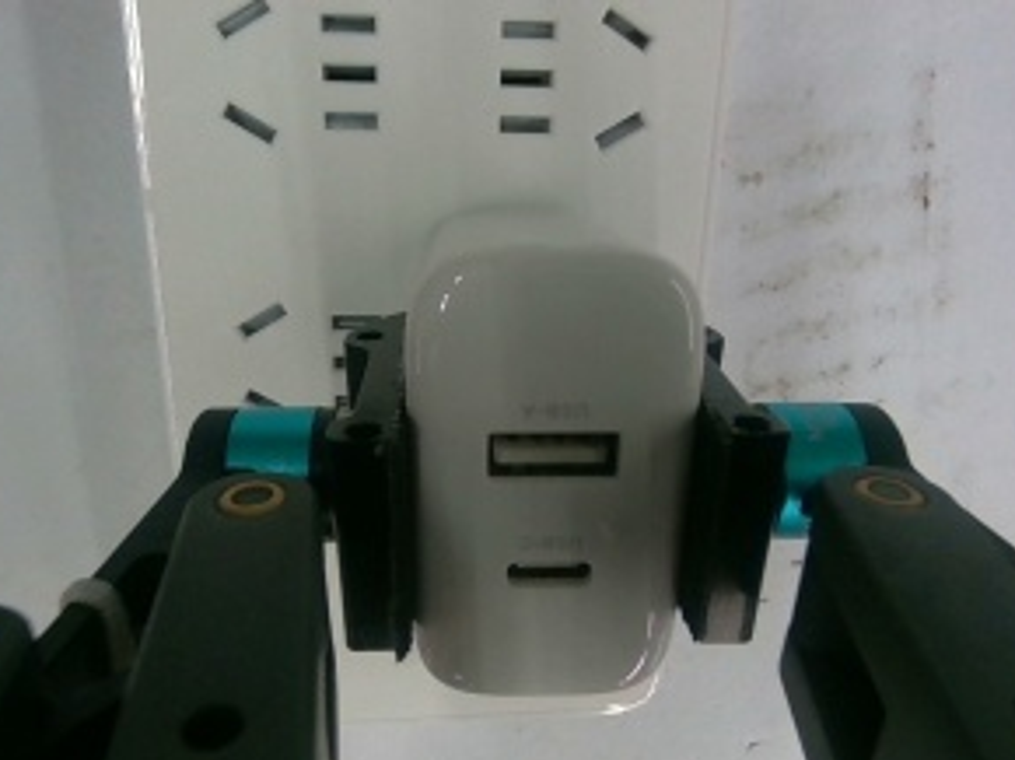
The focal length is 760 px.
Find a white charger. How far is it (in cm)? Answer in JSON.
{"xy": [554, 320], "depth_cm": 6.7}
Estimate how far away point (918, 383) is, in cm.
16.3
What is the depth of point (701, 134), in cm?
11.3
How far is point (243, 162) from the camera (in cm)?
10.9
